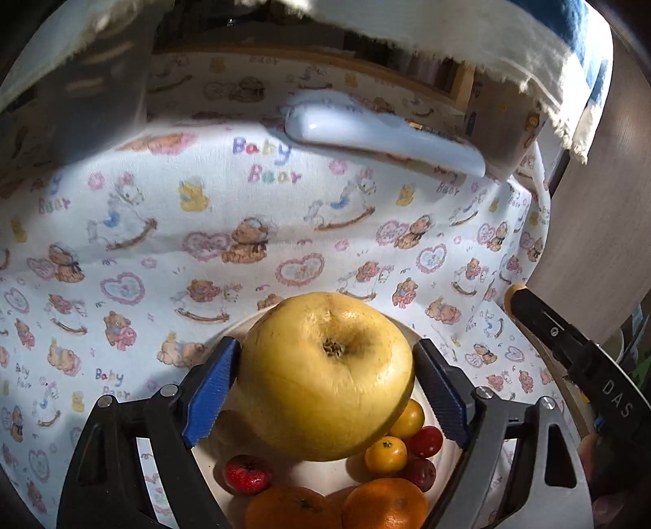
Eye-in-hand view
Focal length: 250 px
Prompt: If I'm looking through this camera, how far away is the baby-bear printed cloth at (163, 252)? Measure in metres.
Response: The baby-bear printed cloth at (163, 252) sits about 0.126 m away.

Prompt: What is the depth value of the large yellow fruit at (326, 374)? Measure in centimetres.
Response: Roughly 8.3 cm from the viewpoint.

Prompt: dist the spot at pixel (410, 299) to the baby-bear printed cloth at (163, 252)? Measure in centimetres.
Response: Straight line: 22.6 cm.

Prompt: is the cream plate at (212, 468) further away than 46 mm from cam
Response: Yes.

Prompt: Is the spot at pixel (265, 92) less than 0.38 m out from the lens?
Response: Yes.

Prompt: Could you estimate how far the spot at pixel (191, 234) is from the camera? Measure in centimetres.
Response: The spot at pixel (191, 234) sits about 12.5 cm away.

